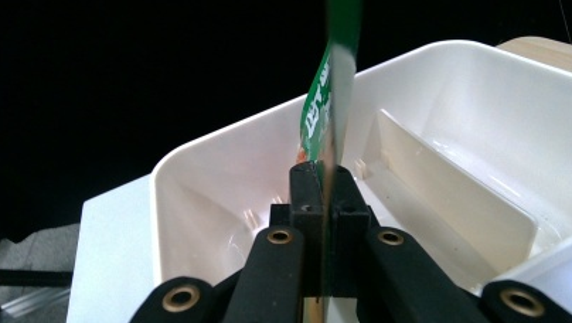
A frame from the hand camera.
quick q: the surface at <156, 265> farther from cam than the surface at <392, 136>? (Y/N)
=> N.
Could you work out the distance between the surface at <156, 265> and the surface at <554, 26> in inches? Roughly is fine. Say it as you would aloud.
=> Fifty-seven inches.
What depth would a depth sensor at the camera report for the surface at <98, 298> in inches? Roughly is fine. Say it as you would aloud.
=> Nine inches.
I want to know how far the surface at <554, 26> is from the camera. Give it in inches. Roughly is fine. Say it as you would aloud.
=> Forty-two inches.
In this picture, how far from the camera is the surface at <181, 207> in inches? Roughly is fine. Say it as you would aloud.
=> Eight inches.
